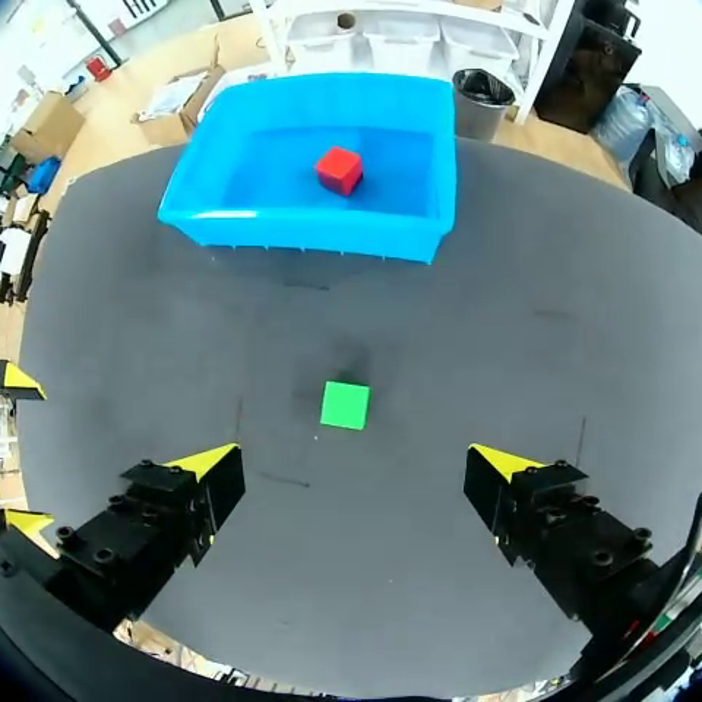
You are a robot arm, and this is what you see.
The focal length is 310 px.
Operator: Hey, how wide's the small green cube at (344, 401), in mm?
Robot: I'd put it at 30 mm.
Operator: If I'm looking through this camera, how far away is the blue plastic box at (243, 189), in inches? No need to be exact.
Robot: Around 10 in.
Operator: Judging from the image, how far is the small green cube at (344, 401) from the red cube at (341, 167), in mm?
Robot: That's roughly 184 mm.
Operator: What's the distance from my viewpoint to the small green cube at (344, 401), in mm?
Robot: Roughly 204 mm.
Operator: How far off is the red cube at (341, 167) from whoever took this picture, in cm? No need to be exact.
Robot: Around 22 cm.
